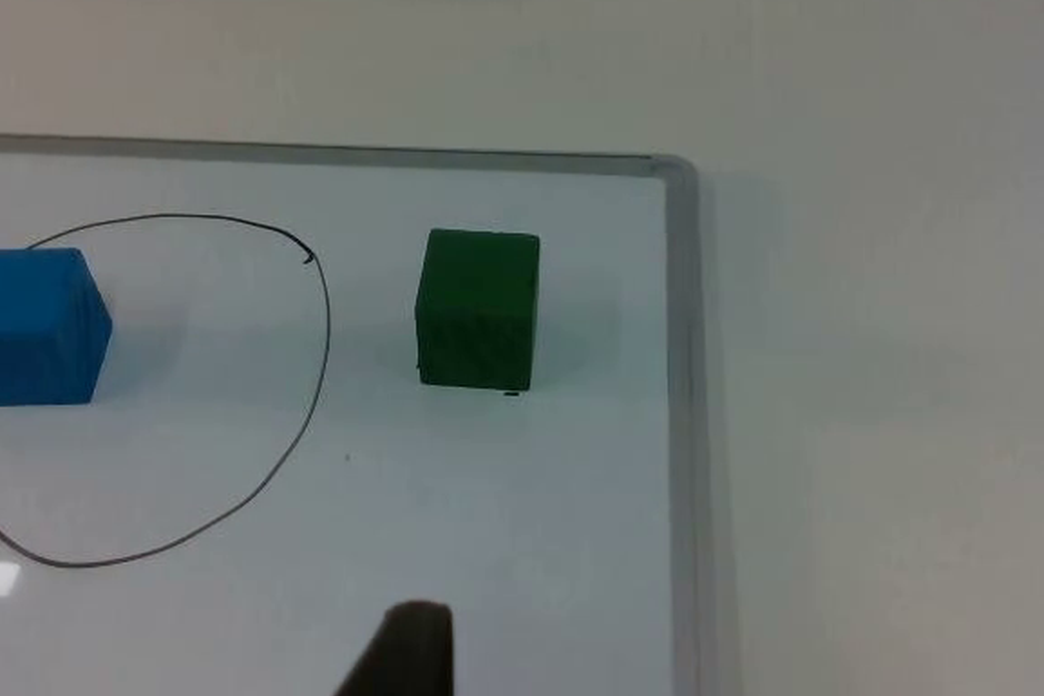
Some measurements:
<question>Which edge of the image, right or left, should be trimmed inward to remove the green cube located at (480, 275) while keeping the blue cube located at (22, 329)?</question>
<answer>Right.</answer>
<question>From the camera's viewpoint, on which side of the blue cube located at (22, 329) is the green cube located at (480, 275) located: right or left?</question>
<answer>Right.</answer>
